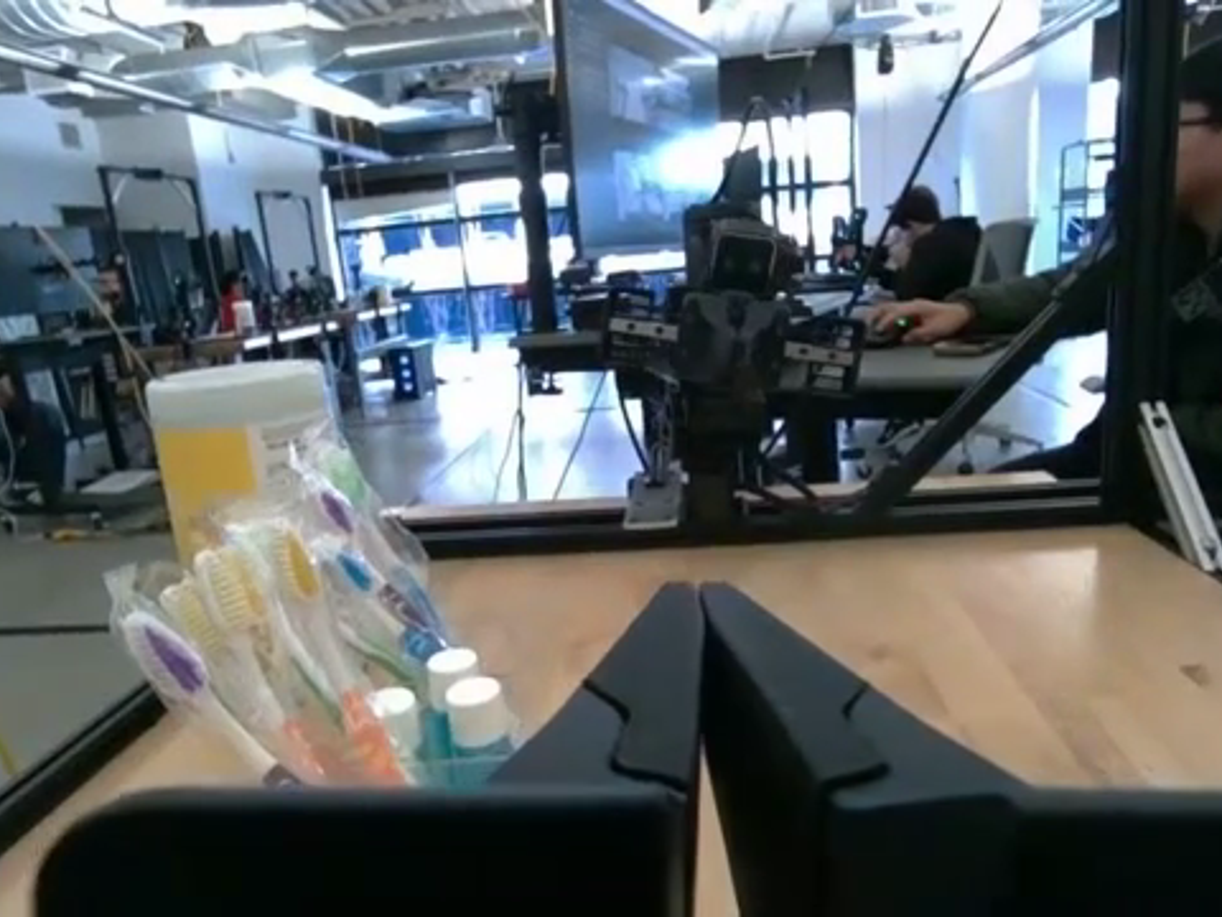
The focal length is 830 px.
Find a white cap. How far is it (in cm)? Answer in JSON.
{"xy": [482, 722], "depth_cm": 32.6}
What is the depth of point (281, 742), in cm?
26.0
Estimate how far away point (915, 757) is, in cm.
6.2
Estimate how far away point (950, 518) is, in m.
0.726
